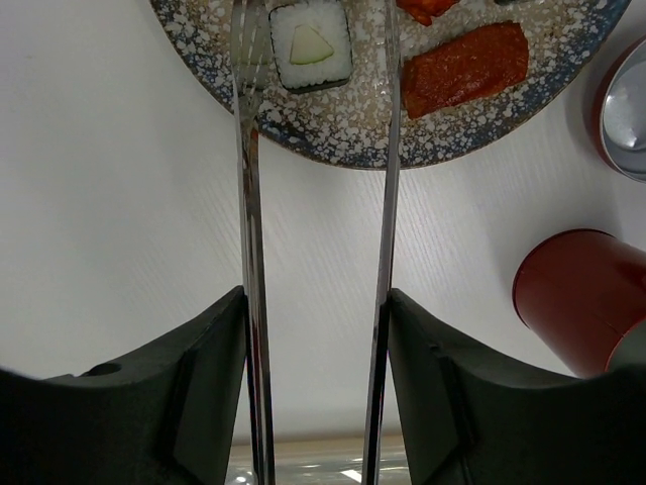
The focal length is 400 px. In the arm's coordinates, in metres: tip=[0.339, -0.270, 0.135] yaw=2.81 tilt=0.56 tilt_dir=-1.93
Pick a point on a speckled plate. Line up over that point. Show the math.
Speckled plate: pixel (337, 126)
Going straight down, the gripper lands at: (318, 220)
Error right in the image ≈ 0.011 m
Error up in the image ≈ 0.061 m
Image right, in the arm's axes = (cos(yaw), sin(yaw)) = (cos(2.81), sin(2.81)) = (-0.946, 0.326)
Image up, in the arm's axes = (-sin(yaw), cos(yaw)) = (-0.326, -0.946)
Move = error right · image right + error up · image up = 0.011 · (-0.946, 0.326) + 0.061 · (-0.326, -0.946) = (-0.030, -0.054) m
Target = tip + move = (0.339, -0.270) + (-0.030, -0.054) = (0.309, -0.324) m
Distance to move = √((-0.030)² + (-0.054)²) = 0.062 m
Lined up before the move (within 0.02 m)? 0.062 ≥ 0.02, so no
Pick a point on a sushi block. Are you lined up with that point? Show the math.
Sushi block: pixel (310, 32)
Going straight down, the gripper lands at: (318, 220)
Error right in the image ≈ -0.005 m
Error up in the image ≈ 0.108 m
Image right, in the arm's axes = (cos(yaw), sin(yaw)) = (cos(2.81), sin(2.81)) = (-0.946, 0.326)
Image up, in the arm's axes = (-sin(yaw), cos(yaw)) = (-0.326, -0.946)
Move = error right · image right + error up · image up = -0.005 · (-0.946, 0.326) + 0.108 · (-0.326, -0.946) = (-0.030, -0.104) m
Target = tip + move = (0.339, -0.270) + (-0.030, -0.104) = (0.309, -0.374) m
Distance to move = √((-0.030)² + (-0.104)²) = 0.108 m
Lined up (within 0.02 m)? 0.108 ≥ 0.02, so no
